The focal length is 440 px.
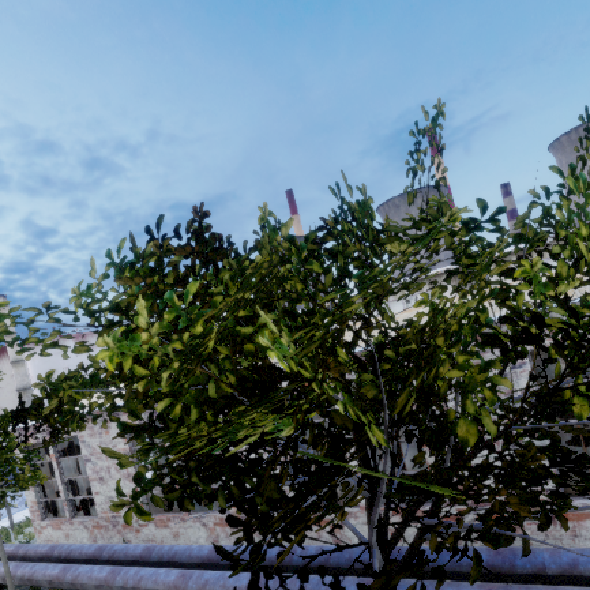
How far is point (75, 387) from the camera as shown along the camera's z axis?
421cm

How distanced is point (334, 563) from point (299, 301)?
23.4 feet

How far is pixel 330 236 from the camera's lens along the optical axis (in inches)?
227

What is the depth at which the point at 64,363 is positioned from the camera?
81.1m

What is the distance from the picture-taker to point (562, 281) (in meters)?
3.66

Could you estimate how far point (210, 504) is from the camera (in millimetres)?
6224

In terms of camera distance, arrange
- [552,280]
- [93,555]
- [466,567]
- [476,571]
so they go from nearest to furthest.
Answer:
[476,571] → [552,280] → [466,567] → [93,555]

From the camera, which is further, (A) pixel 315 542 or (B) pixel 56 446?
(B) pixel 56 446

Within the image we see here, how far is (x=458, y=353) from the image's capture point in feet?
11.6

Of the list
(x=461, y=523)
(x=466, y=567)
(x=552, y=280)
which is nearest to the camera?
(x=461, y=523)

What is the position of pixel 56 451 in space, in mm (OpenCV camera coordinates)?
(-9044, 6090, 16867)

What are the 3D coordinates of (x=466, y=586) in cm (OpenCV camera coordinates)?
(263, 446, 604)

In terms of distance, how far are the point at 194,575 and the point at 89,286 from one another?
7.33 meters

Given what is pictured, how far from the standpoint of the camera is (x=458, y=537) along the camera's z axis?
307cm

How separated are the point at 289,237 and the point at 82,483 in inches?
811

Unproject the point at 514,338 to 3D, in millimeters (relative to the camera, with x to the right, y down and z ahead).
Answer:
(1568, 320, 2973)

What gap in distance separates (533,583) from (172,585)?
718 centimetres

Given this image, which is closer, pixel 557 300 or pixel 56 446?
pixel 557 300

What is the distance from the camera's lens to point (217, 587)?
8335 mm

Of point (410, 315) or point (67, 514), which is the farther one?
point (67, 514)

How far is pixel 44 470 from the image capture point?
18544mm

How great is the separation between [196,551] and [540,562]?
7.63 meters

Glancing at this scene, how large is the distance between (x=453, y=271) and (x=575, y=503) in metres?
6.58
